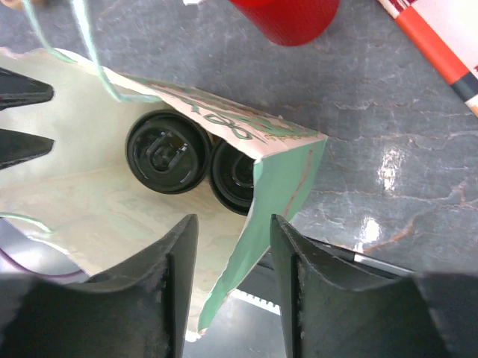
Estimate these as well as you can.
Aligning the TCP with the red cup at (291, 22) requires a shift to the right.
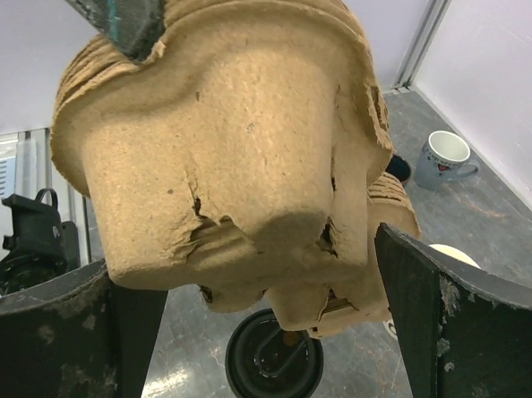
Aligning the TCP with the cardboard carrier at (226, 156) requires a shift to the left.
